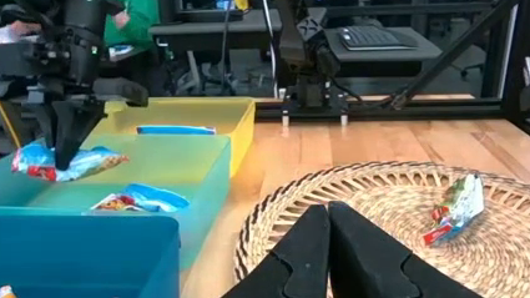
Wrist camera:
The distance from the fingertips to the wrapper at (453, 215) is 13 inches.
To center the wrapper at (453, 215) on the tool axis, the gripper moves 6 inches right and 6 inches down.
